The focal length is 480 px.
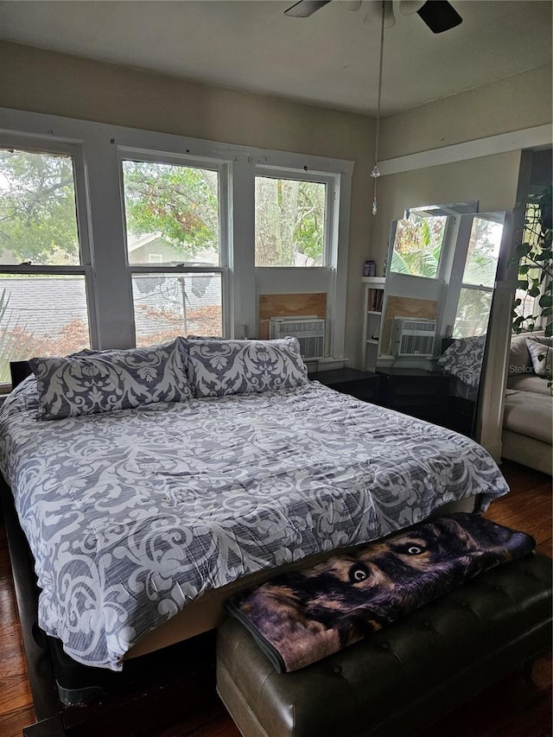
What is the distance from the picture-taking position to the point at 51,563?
4.73 ft

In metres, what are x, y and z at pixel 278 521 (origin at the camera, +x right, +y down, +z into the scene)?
(0.01, 0.50, 1.58)

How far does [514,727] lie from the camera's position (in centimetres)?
152

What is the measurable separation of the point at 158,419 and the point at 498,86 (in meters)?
2.90

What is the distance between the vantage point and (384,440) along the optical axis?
7.22 ft

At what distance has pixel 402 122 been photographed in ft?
12.1

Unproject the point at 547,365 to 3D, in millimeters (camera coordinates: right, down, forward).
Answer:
(2173, -21, 3885)

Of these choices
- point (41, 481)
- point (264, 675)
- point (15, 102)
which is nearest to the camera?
point (264, 675)

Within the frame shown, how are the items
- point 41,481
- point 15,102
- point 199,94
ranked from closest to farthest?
point 41,481, point 15,102, point 199,94

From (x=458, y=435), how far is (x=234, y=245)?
205cm

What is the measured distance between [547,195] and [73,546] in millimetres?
3136

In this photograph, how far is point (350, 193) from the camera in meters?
3.90

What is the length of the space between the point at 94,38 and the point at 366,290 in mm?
2570

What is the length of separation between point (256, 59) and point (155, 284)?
4.85ft

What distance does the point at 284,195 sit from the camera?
12.1ft

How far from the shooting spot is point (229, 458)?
199 cm

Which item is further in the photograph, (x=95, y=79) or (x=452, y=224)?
(x=452, y=224)

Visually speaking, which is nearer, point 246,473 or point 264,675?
point 264,675

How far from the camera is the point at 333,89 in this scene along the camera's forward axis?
3201 mm

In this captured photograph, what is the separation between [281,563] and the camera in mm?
1546

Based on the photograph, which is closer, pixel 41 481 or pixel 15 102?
pixel 41 481

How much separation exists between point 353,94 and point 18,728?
3732 millimetres

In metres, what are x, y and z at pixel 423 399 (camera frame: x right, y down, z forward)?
(1.09, 0.23, 3.59)
